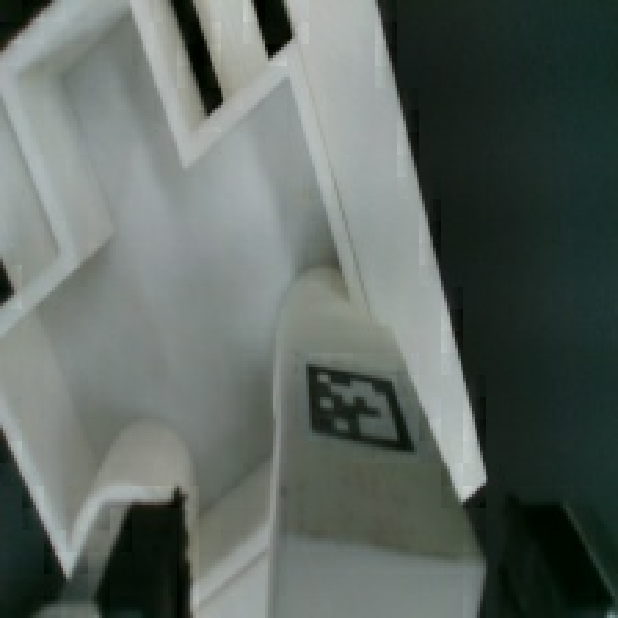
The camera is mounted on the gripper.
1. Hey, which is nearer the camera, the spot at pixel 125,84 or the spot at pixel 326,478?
spot at pixel 326,478
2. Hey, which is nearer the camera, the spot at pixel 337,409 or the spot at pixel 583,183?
spot at pixel 337,409
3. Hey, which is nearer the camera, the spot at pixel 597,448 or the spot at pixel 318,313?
spot at pixel 318,313
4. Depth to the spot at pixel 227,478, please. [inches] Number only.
6.3
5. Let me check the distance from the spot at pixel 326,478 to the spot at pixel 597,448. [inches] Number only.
5.7
